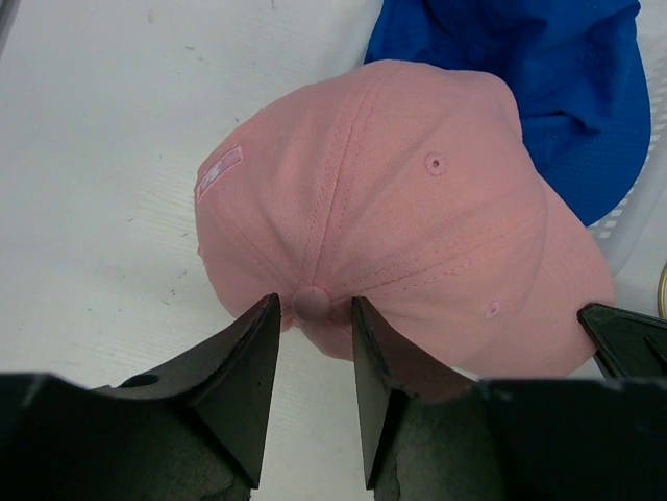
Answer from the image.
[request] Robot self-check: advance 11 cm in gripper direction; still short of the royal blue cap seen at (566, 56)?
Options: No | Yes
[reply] Yes
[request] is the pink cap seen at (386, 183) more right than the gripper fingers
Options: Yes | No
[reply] Yes
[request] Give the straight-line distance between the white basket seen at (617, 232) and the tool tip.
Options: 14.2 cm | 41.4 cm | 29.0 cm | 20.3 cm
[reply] 29.0 cm
